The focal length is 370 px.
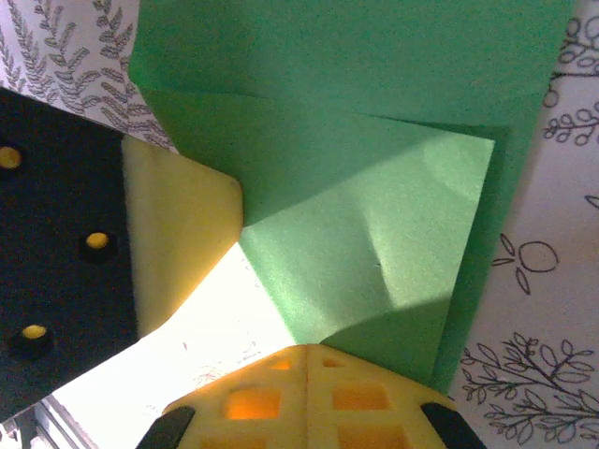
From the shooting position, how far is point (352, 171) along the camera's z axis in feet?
0.245

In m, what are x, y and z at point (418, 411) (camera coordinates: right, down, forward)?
(0.019, 0.031, 0.061)

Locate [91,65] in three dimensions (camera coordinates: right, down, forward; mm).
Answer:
(-68, -51, 116)

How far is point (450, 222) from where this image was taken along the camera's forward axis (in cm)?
6.6

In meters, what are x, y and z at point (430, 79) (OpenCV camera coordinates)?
(0.022, -0.025, 0.063)

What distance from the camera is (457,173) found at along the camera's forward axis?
0.063m

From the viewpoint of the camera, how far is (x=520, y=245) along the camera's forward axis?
62 mm

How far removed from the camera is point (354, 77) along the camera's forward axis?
71mm

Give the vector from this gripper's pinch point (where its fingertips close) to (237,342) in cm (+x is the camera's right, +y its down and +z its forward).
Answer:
(-2.1, 0.1, 1.9)

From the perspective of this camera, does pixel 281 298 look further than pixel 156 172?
Yes

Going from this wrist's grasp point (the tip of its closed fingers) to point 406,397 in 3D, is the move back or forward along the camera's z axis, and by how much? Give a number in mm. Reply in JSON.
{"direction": "back", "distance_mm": 28}

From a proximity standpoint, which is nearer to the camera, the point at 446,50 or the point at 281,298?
the point at 446,50

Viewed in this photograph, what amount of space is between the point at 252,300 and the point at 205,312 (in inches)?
0.89

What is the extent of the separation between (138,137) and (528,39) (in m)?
0.102

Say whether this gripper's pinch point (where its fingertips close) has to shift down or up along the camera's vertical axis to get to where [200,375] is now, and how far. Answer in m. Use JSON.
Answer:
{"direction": "down", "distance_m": 0.018}

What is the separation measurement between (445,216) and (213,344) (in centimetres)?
8.7

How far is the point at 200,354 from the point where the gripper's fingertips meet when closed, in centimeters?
4.9

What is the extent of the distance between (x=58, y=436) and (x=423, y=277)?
0.290m

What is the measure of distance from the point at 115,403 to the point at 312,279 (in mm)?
149

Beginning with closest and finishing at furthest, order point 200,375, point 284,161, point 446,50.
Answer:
point 446,50
point 284,161
point 200,375

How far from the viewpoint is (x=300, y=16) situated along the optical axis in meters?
0.073

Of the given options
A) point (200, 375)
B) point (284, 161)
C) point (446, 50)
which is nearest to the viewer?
point (446, 50)

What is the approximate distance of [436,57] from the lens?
6.2 cm

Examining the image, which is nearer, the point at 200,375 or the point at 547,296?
the point at 547,296

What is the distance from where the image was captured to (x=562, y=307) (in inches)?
2.42

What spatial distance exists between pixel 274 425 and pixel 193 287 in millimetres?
31

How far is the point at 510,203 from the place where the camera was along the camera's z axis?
0.062 meters
